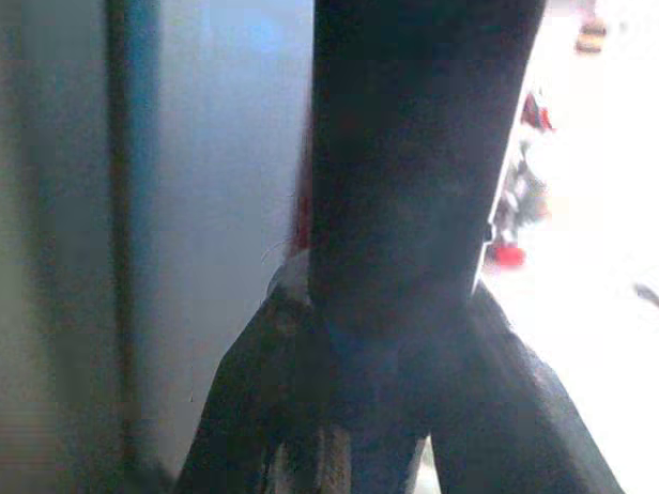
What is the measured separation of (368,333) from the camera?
0.067 meters

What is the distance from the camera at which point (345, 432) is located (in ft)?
0.224

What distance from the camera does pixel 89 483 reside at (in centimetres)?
78.0

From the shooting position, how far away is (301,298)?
7.0 cm

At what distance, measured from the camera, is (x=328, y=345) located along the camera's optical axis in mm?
68

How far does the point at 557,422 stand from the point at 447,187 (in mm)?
36

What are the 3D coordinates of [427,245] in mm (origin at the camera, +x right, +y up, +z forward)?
(14, 0, 60)

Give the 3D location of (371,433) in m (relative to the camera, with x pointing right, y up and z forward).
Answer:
(0.007, -0.031, 0.071)

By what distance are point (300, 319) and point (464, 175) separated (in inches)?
1.28

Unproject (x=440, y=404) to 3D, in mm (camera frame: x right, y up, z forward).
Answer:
(17, -25, 67)

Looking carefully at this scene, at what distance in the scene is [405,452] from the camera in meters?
0.073

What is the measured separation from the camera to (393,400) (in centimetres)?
7.0

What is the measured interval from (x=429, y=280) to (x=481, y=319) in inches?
0.42

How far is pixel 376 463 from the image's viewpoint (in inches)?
2.89

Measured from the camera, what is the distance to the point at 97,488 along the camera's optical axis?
0.800 meters
